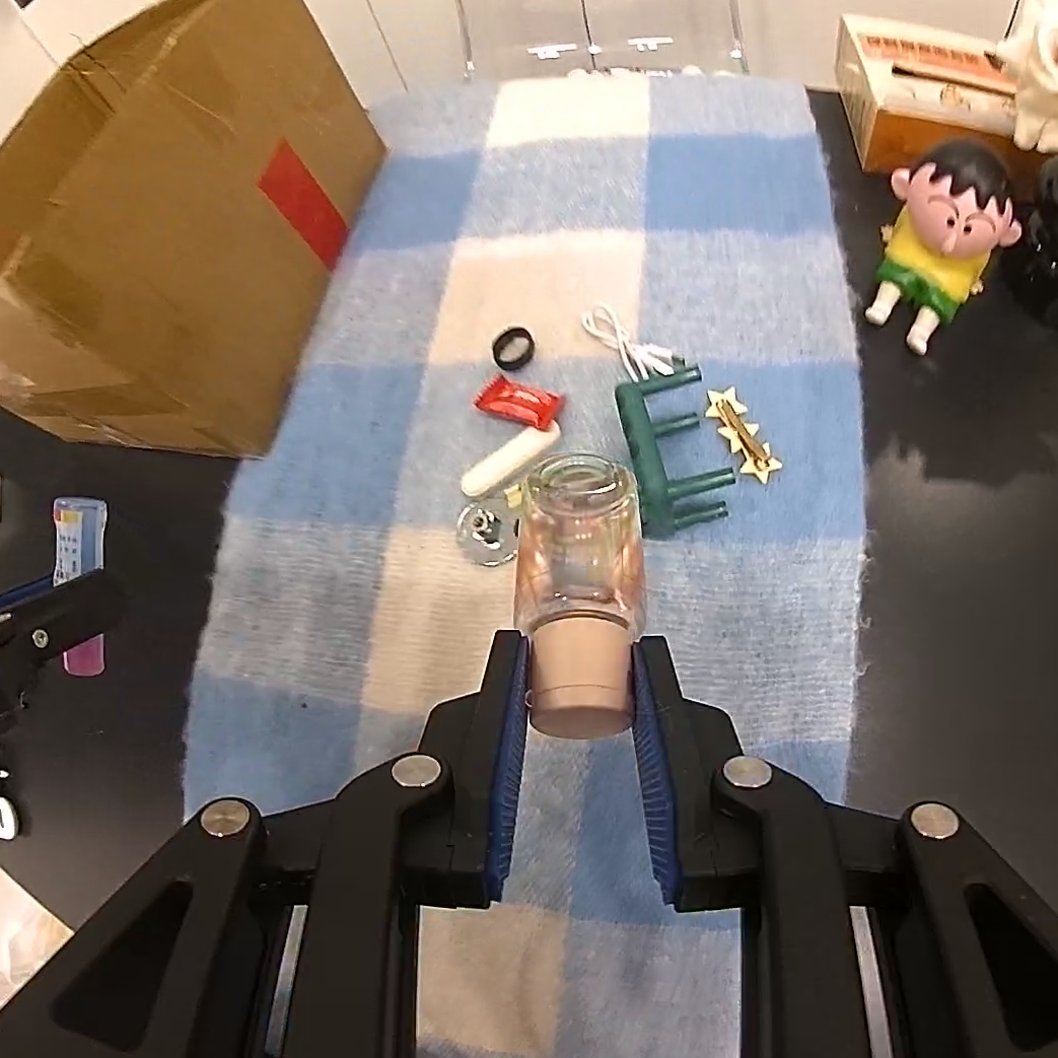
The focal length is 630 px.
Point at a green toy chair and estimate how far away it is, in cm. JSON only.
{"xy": [641, 446], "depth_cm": 27.4}
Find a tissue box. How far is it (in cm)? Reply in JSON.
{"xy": [926, 95], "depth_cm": 32.3}
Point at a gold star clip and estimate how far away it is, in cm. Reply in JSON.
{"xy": [741, 440], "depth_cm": 32.8}
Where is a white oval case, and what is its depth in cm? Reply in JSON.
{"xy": [512, 457], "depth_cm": 34.3}
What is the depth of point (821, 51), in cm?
97.7
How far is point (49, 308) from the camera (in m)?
0.20
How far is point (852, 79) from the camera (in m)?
0.37
